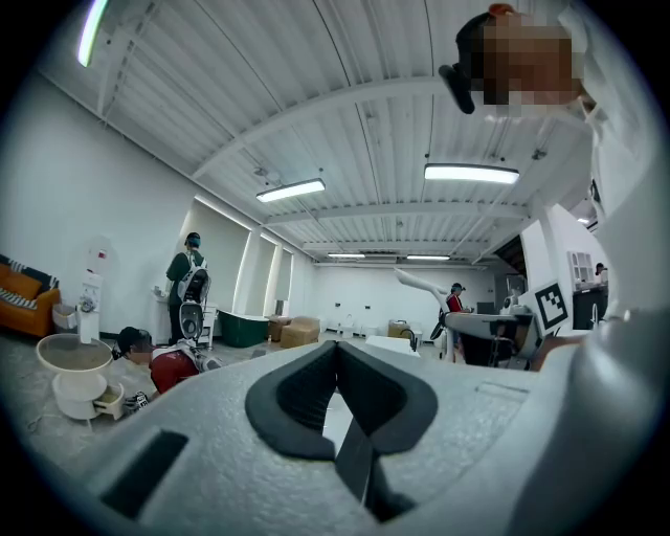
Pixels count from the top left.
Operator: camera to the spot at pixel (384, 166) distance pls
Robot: Roughly 187 cm from the viewpoint.
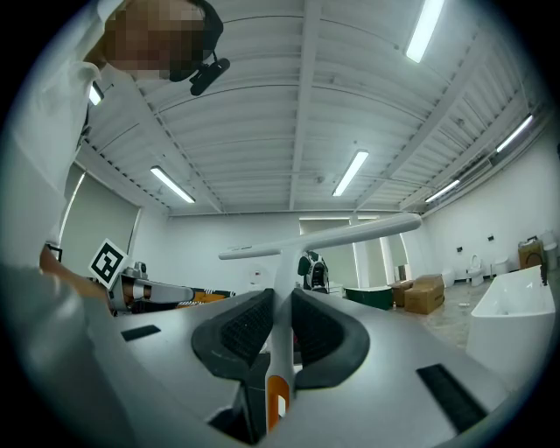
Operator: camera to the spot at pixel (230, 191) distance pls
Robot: Roughly 290 cm from the viewpoint.
